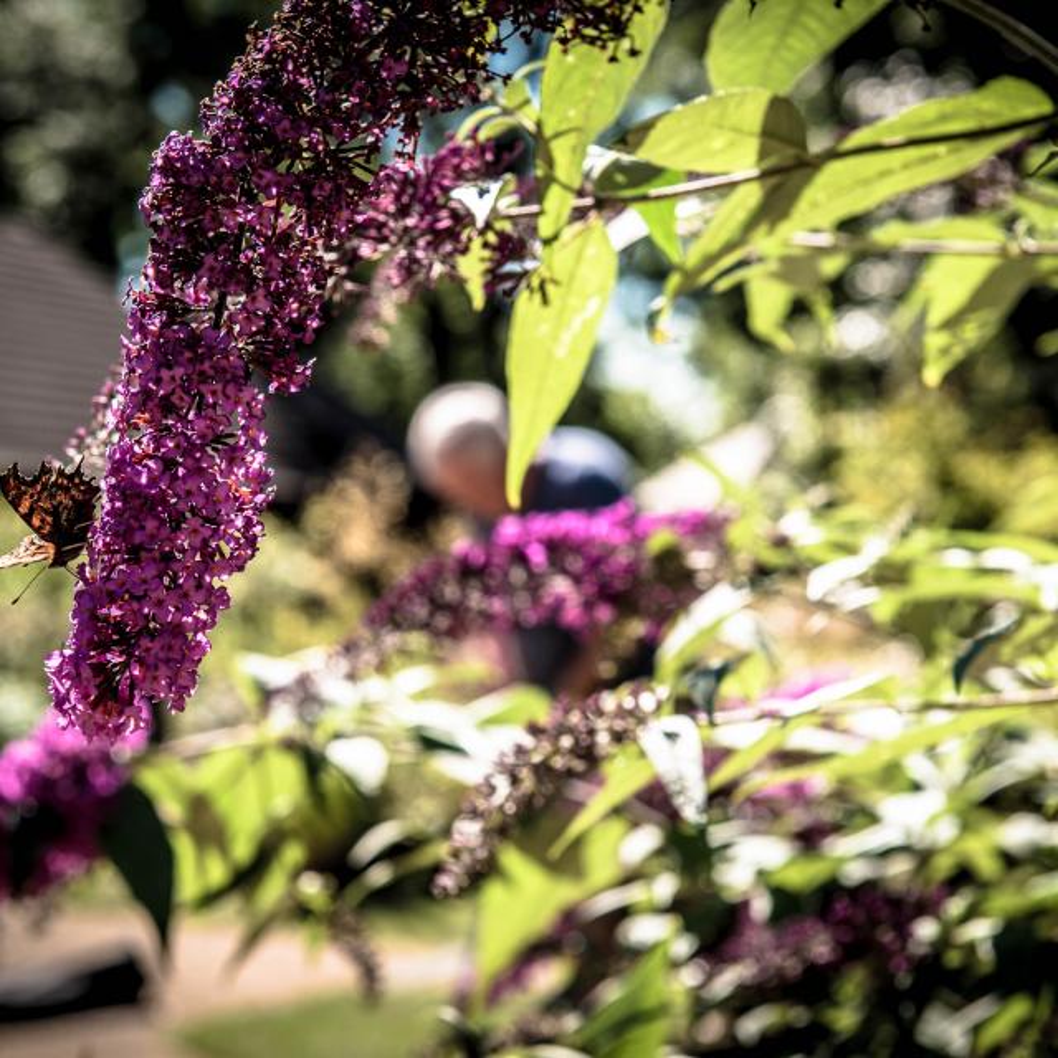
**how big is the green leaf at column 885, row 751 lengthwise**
112 mm, roughly.

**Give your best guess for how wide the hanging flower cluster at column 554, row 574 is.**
55 mm, roughly.

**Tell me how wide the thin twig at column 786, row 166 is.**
Around 3 mm, I'd say.

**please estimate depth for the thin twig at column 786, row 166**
The camera is 658 mm from the thin twig at column 786, row 166.

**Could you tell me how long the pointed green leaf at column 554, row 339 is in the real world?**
Best guess, 97 mm.

